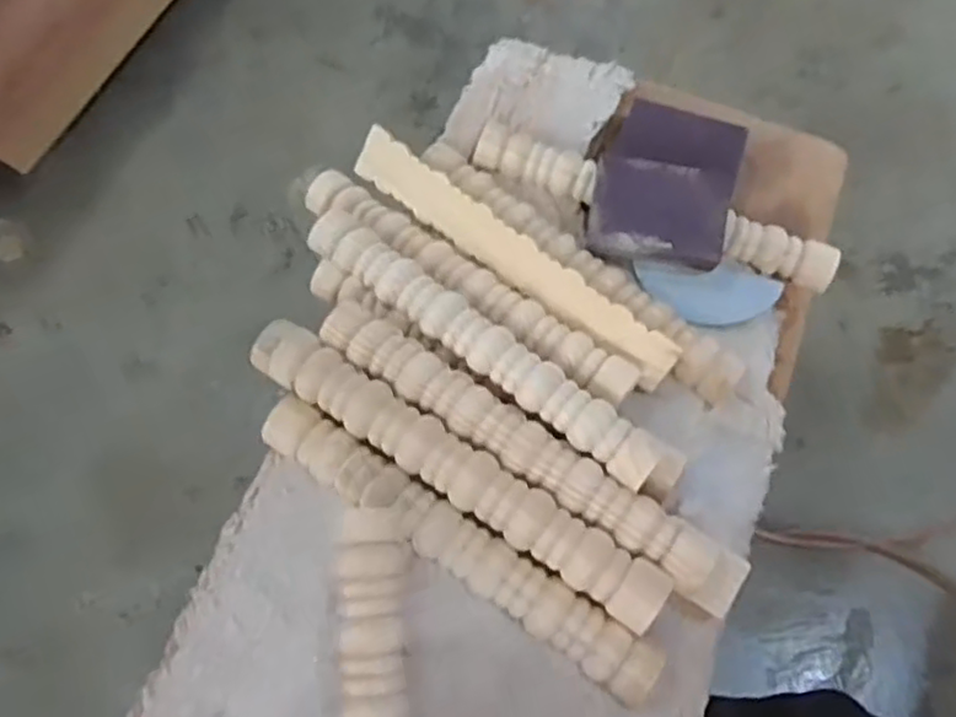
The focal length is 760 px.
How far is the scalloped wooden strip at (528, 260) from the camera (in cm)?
54.5
